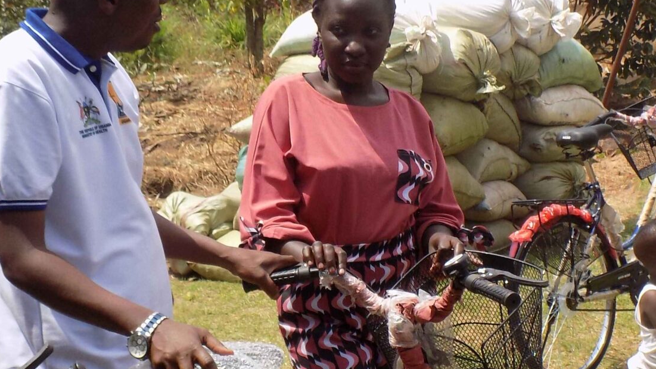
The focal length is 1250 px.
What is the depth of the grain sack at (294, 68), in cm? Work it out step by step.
Endpoints: (276, 69), (320, 61)
True size ≈ 27.4 cm
Apparent size = √((320 − 276)² + (69 − 61)²) = 45 px
Depth = focal length × true size / apparent size = 1250 × 27.4 / 45 = 761.1 cm
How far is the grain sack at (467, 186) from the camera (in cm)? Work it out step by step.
Endpoints: (451, 156), (473, 206)
True size ≈ 35.4 cm
Apparent size = √((473 − 451)² + (206 − 156)²) = 55 px
Depth = focal length × true size / apparent size = 1250 × 35.4 / 55 = 804.5 cm
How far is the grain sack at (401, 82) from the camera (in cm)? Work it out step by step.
Endpoints: (375, 72), (422, 89)
True size ≈ 30.4 cm
Apparent size = √((422 − 375)² + (89 − 72)²) = 50 px
Depth = focal length × true size / apparent size = 1250 × 30.4 / 50 = 760.0 cm
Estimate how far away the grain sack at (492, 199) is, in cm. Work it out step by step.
Endpoints: (465, 216), (525, 198)
True size ≈ 41.6 cm
Apparent size = √((525 − 465)² + (216 − 198)²) = 63 px
Depth = focal length × true size / apparent size = 1250 × 41.6 / 63 = 825.4 cm
